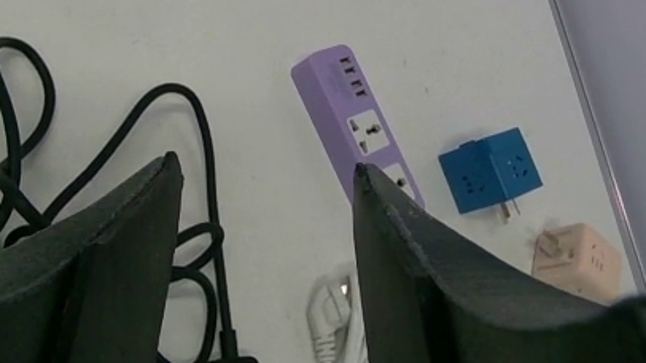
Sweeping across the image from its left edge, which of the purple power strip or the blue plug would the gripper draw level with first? the purple power strip
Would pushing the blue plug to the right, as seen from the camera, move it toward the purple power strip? no
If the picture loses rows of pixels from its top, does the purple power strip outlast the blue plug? no
